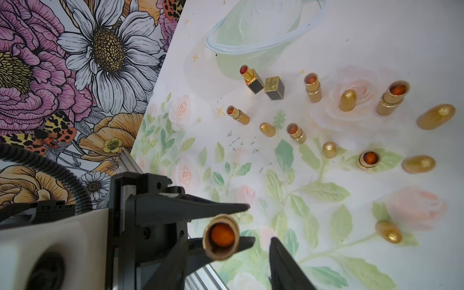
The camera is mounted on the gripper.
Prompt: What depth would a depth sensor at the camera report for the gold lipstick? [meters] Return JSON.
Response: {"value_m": 0.081}

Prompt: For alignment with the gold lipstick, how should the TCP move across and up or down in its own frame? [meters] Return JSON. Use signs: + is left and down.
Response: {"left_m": 0.003, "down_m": -0.017}

